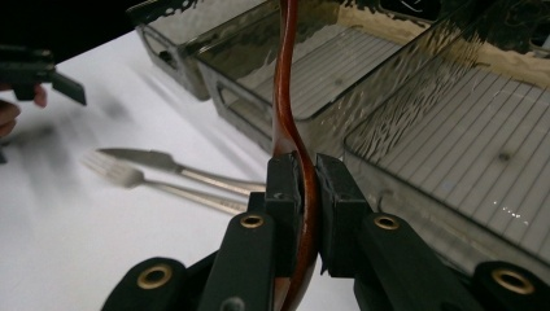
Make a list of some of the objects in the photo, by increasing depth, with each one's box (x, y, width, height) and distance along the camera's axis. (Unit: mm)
1. clear plastic bin: [344, 0, 206, 282]; 246 mm
2. silver fork: [82, 153, 166, 62]; 288 mm
3. silver knife: [97, 148, 169, 48]; 292 mm
4. clear plastic bin: [197, 0, 275, 157]; 364 mm
5. clear plastic bin: [127, 0, 151, 101]; 431 mm

